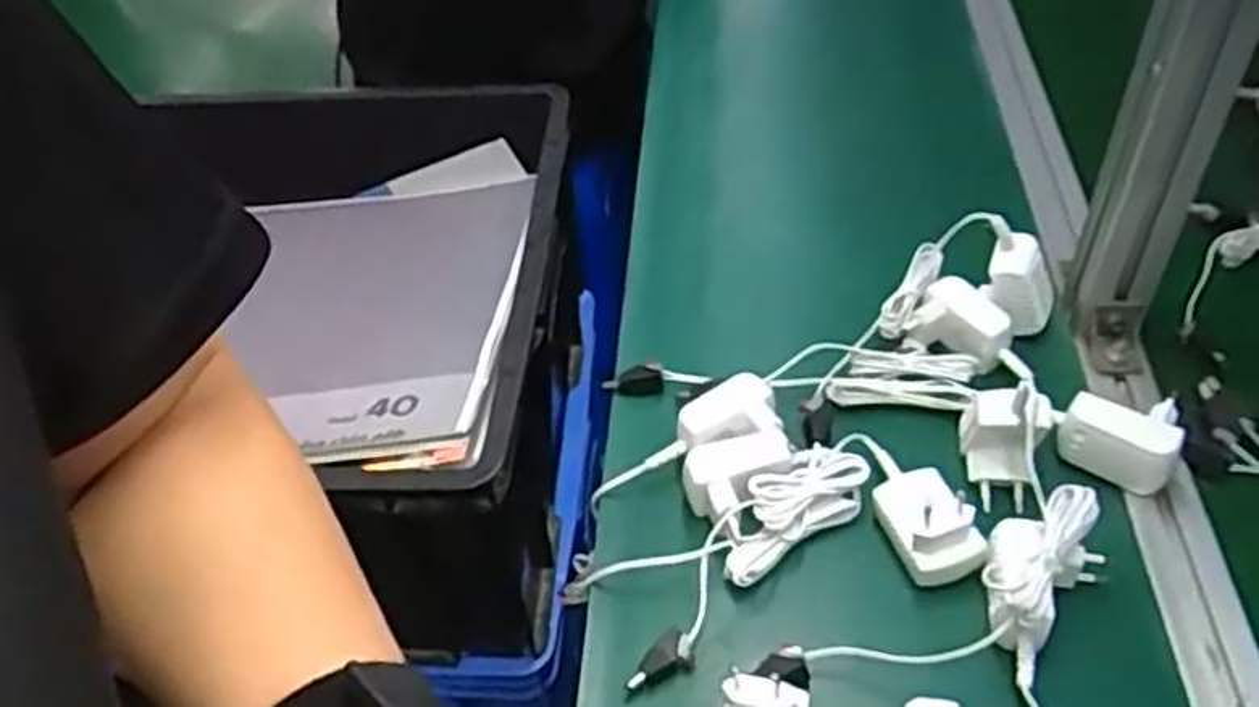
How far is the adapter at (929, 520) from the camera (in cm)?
54.2
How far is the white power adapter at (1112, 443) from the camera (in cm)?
57.4
